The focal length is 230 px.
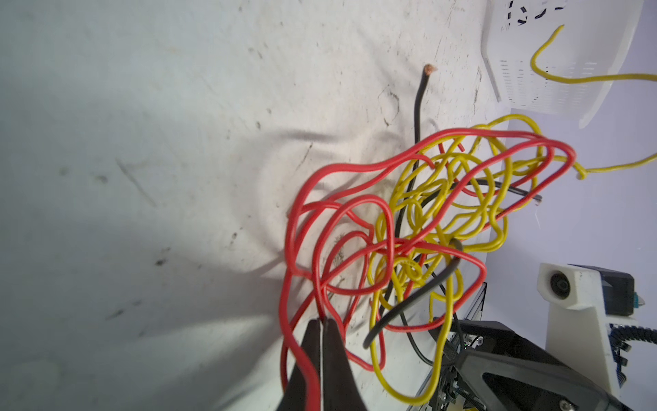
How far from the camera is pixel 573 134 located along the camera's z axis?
0.51 meters

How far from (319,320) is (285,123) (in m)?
0.08

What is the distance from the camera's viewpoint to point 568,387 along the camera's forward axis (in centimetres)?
15.0

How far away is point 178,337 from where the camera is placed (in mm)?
68

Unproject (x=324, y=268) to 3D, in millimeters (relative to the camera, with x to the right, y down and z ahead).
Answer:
(1, 30, 112)

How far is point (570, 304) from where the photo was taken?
0.18 metres

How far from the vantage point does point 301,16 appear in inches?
3.18

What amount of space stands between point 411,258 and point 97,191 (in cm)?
12.9

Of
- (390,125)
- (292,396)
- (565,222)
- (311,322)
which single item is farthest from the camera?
(565,222)

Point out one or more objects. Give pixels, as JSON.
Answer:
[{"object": "red cable", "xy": [348, 168]}]

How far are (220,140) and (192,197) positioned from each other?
0.02 m

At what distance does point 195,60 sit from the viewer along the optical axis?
6.0 cm

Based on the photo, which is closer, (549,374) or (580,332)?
(549,374)

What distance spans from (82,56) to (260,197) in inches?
1.97

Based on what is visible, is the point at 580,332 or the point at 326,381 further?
the point at 580,332

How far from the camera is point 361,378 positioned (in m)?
0.16

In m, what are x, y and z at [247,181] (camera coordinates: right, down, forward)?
(-0.024, -0.006, 0.075)

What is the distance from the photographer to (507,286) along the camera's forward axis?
23.55 inches
